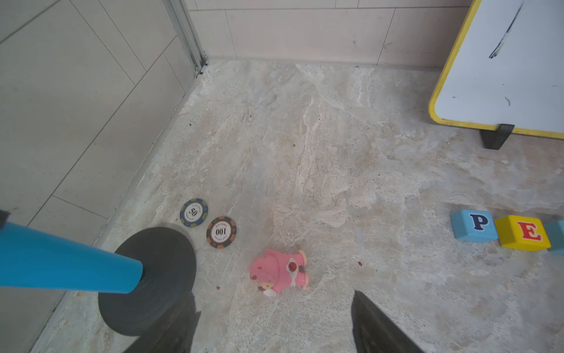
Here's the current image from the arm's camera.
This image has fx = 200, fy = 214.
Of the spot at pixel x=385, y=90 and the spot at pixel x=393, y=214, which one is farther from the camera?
spot at pixel x=385, y=90
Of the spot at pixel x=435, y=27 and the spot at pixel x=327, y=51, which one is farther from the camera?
spot at pixel x=327, y=51
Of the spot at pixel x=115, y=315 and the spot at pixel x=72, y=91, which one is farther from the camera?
spot at pixel x=72, y=91
